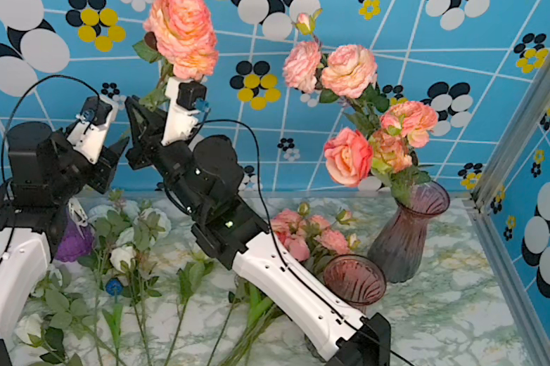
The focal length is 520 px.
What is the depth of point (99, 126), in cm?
71.2
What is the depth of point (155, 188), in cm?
125.7
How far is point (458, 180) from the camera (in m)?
1.229
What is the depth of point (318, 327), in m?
0.641
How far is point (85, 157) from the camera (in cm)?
75.0
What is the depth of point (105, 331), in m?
1.000
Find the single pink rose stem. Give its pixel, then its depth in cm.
(349, 156), 68.3 cm
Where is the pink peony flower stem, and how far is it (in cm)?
(342, 73), 74.9 cm
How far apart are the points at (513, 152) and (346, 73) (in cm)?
61.3
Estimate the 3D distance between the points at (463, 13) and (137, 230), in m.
0.738
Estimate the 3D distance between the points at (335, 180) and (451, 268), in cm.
54.2
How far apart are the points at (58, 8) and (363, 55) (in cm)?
54.2
